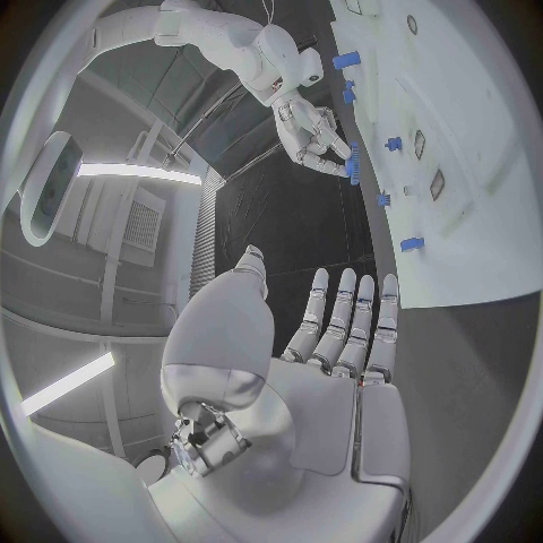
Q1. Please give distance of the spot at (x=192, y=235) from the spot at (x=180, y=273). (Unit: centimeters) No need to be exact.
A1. 47 centimeters

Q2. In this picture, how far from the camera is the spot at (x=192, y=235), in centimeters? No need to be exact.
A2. 194 centimeters

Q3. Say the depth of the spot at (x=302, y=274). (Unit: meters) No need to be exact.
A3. 0.91 meters

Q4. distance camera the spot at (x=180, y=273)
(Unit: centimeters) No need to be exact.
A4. 196 centimeters

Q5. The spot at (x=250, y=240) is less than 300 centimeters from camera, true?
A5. yes

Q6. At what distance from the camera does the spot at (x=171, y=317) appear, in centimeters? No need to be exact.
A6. 208 centimeters

